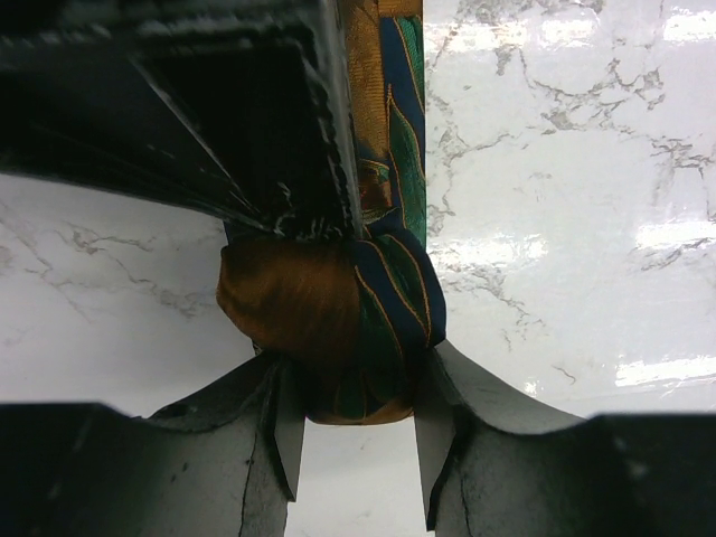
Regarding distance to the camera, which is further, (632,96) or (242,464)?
(632,96)

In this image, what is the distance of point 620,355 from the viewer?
17.9 centimetres

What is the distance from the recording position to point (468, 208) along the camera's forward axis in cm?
15.2

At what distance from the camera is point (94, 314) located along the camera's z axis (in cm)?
15.2

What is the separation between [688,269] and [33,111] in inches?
8.11

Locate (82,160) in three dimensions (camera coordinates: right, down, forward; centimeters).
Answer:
(-5.2, -2.0, 8.0)

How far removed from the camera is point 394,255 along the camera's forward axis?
0.392 ft

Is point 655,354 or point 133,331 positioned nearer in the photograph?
point 133,331

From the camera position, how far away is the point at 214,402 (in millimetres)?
79

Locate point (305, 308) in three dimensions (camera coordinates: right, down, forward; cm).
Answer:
(-1.5, 1.0, 11.1)

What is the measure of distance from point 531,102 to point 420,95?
39mm

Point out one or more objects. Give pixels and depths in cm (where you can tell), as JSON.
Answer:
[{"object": "marble table", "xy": [559, 225], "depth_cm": 15.7}, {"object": "tie", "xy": [336, 308]}]

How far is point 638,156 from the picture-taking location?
152 mm

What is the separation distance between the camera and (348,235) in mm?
111

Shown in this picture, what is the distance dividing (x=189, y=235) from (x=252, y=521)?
9.8cm

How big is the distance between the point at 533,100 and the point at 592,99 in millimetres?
21

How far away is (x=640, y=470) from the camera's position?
0.032 meters

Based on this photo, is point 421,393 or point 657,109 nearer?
point 421,393
